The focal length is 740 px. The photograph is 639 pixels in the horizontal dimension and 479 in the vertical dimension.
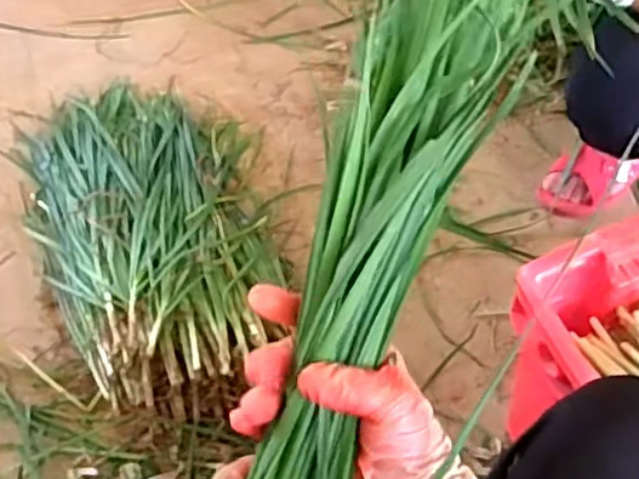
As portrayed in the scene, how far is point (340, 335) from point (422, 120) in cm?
13.4

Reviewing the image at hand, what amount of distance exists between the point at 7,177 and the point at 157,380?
0.493m

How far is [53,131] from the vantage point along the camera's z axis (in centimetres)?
120.2

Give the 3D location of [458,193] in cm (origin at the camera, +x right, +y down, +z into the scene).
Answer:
(21.1, -7.0, 111.6)

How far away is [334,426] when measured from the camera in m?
0.426

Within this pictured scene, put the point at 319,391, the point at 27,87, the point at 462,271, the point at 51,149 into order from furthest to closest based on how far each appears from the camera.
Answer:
the point at 27,87 → the point at 51,149 → the point at 462,271 → the point at 319,391

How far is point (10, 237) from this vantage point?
1.121 metres

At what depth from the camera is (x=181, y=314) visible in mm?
898

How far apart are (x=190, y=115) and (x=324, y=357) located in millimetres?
876

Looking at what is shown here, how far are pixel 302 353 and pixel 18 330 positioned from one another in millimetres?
714

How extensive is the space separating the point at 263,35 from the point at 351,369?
1057mm

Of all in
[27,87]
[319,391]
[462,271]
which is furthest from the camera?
[27,87]

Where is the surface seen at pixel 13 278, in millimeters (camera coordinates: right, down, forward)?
(-432, 55, 1079)

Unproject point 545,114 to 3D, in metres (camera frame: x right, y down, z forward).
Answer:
(0.366, -0.203, 1.193)

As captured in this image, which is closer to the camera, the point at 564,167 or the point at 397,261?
the point at 397,261

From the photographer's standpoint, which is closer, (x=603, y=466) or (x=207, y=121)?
(x=603, y=466)

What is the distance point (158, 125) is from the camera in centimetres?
116.8

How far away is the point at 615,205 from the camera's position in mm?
1077

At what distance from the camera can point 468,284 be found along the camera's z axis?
1.036m

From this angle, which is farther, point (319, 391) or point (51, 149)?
point (51, 149)

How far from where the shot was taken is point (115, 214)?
1.003 meters

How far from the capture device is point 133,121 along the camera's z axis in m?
1.164

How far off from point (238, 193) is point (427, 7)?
73.0 centimetres
